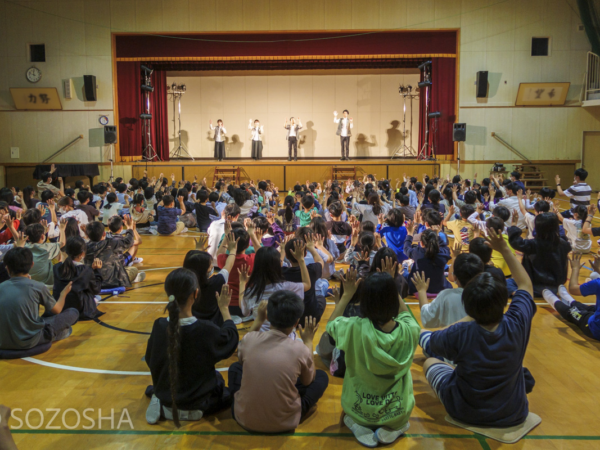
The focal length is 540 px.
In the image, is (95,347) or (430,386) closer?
(430,386)

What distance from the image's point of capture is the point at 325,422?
2860 millimetres

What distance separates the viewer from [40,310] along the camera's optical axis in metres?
4.74

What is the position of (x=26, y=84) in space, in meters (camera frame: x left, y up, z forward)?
(7.29, 3.76, 14.31)

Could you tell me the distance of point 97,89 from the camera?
14.4 m

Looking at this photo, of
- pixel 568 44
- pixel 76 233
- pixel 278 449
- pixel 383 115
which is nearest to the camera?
pixel 278 449

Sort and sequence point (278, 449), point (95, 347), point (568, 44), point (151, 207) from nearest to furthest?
point (278, 449)
point (95, 347)
point (151, 207)
point (568, 44)

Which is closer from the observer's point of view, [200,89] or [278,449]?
[278,449]

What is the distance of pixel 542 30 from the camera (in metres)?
14.0

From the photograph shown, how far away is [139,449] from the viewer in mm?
2624

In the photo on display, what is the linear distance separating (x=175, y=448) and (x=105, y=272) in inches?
121

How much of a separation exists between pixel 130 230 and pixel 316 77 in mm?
12983

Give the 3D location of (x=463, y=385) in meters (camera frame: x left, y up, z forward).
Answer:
(-0.80, -0.79, 2.65)

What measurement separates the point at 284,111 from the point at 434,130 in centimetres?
518

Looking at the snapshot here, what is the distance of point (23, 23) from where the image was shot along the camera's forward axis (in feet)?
46.7

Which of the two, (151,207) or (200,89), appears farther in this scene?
(200,89)

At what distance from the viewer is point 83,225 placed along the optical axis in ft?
19.8

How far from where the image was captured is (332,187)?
31.7ft

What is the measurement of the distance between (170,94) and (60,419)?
15.5 metres

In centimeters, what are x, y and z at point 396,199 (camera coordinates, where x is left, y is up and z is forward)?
(-145, 39, 811)

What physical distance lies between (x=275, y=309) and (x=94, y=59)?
13.7m

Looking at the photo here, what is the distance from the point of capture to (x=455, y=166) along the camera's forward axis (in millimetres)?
14360

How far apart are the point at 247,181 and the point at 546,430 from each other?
39.8 feet
